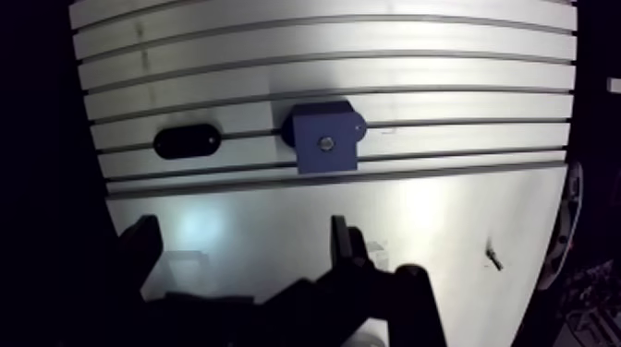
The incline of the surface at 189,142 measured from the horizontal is 13 degrees.
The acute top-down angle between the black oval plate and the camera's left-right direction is 2 degrees.
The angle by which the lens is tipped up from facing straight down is 21 degrees.
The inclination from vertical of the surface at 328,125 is 87 degrees.
